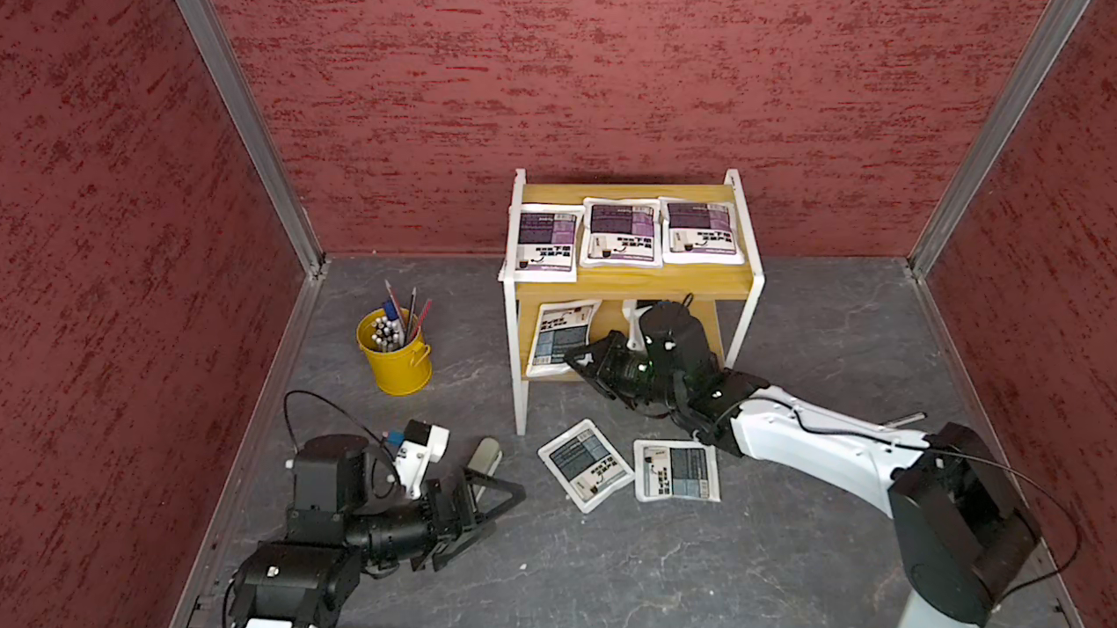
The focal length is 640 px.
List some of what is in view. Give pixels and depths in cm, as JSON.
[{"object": "yellow pen bucket", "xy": [407, 369], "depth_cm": 99.7}, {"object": "pens in bucket", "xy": [388, 331], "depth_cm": 90.2}]
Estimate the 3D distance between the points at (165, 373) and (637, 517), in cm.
66.8
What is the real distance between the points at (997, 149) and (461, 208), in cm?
92.3
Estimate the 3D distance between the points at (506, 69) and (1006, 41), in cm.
74.1
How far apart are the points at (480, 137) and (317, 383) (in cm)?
48.8
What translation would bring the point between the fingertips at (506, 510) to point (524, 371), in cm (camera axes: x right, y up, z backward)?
0.4, 14.1, -15.7
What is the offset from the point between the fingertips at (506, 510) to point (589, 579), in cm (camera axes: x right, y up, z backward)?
9.2, -13.8, -15.2
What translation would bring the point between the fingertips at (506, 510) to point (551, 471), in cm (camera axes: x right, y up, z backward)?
3.6, -1.6, -24.6
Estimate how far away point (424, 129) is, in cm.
104.9
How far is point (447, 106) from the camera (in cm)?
101.7
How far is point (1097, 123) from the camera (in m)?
0.85
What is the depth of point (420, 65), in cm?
96.4
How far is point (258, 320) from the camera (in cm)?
108.4
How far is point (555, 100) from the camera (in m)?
1.00
